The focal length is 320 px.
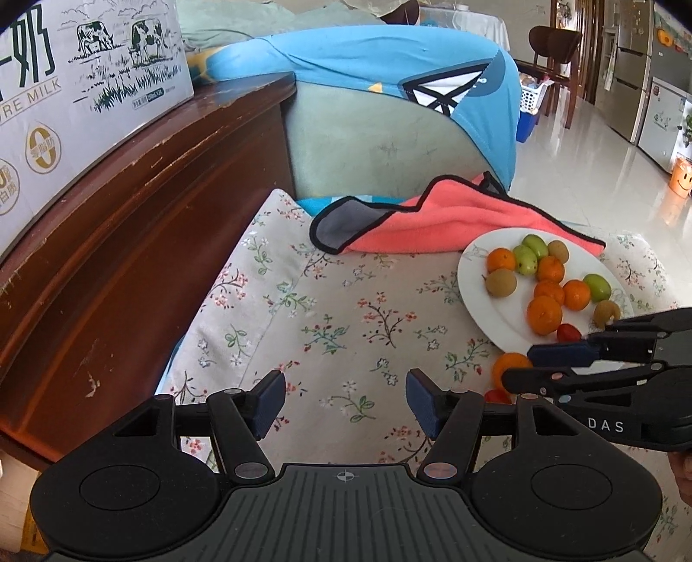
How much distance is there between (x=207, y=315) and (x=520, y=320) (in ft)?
0.895

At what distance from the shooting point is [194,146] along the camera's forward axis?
0.206 m

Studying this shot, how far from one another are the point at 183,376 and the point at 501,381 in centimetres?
23.1

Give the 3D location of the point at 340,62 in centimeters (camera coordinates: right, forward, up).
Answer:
(-0.8, 31.8, 28.8)

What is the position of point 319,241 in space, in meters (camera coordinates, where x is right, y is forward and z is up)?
(-0.031, 0.364, 0.066)

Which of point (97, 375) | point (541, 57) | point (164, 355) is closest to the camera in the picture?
point (97, 375)

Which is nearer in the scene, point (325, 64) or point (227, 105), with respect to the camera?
point (227, 105)

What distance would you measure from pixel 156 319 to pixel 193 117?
0.164m

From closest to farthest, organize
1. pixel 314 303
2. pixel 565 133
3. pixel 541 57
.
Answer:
pixel 314 303 < pixel 565 133 < pixel 541 57

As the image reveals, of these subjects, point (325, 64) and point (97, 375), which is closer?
point (97, 375)

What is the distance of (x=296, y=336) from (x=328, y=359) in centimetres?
3.8

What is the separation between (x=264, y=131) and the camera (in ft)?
1.082

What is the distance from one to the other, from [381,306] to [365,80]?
276 mm

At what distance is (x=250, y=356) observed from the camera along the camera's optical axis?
262 mm

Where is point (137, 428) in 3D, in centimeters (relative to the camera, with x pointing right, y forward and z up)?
(-5.8, 7.1, -3.6)

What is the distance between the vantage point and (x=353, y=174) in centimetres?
43.4

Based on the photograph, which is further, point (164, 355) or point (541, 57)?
point (541, 57)

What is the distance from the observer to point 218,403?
91mm

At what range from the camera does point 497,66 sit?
10.84 inches

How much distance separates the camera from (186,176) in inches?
8.72

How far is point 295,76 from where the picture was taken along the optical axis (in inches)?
13.70

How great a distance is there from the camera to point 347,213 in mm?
352

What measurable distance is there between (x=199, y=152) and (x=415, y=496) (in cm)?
25.6
